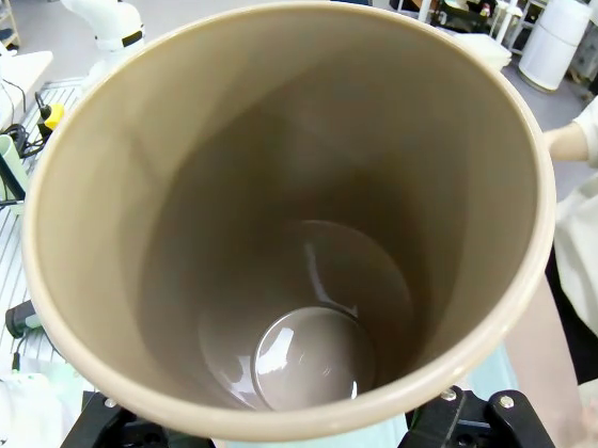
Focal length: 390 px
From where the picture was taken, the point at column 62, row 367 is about 0.50 m away.
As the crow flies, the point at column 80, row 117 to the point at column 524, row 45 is 3.72 m.
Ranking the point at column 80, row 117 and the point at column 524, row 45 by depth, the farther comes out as the point at column 524, row 45.
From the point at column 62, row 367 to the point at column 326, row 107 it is 0.60 m.
